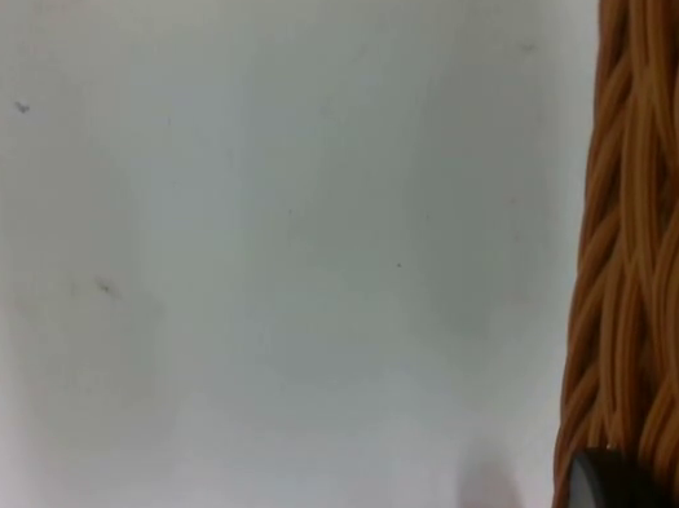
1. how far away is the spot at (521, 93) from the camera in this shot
about 0.325 metres
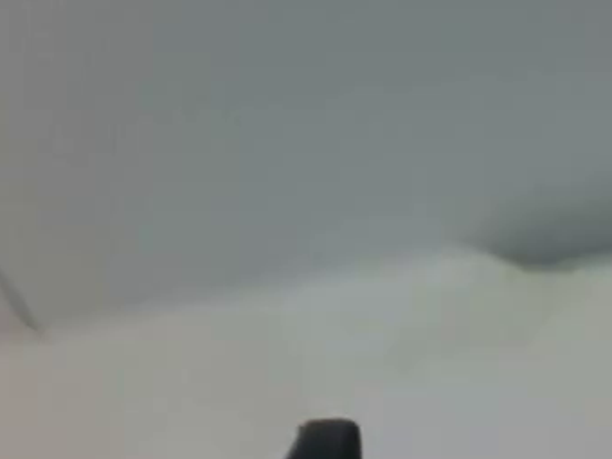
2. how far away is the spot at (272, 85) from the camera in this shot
about 0.558 metres
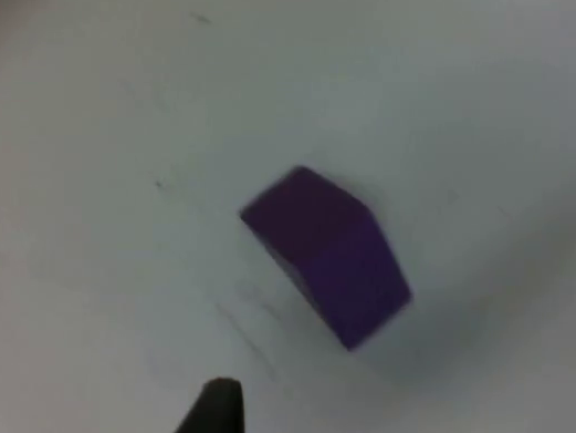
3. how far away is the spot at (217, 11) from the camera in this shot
about 0.258 metres
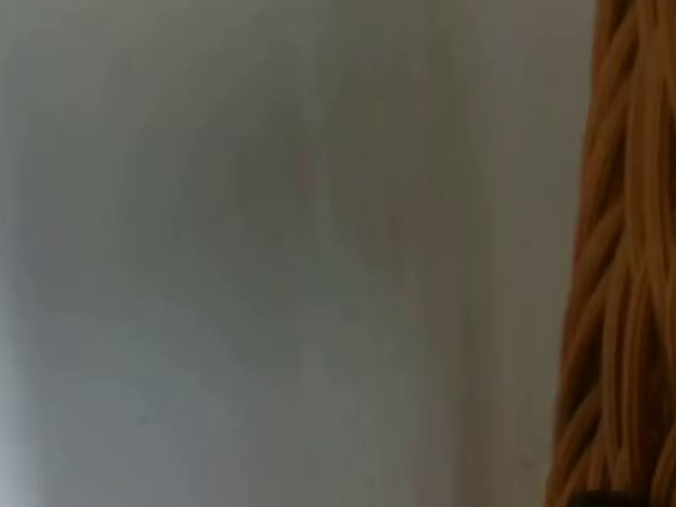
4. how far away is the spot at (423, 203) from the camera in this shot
about 0.187 metres
